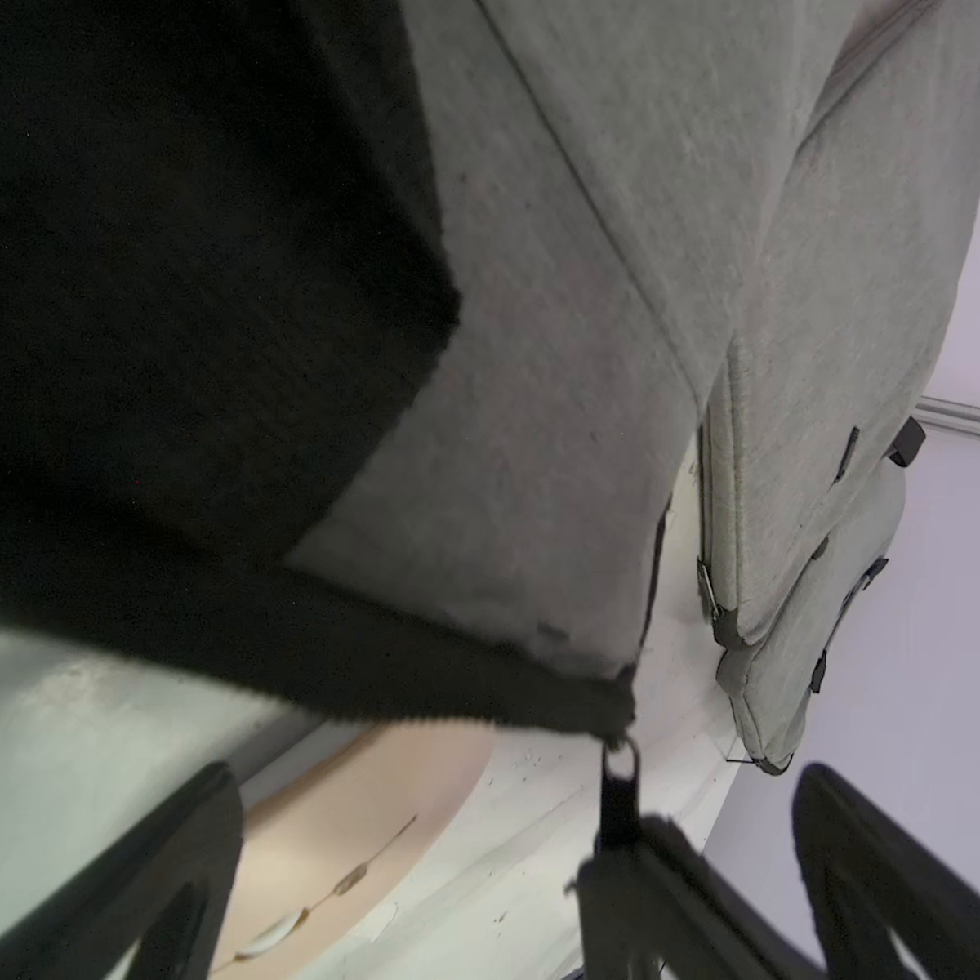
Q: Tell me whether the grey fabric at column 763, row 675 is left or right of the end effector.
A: right
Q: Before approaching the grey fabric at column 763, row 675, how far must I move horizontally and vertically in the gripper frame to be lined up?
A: 0.179 m right, 0.222 m down
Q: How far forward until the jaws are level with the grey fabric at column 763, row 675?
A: around 0.248 m
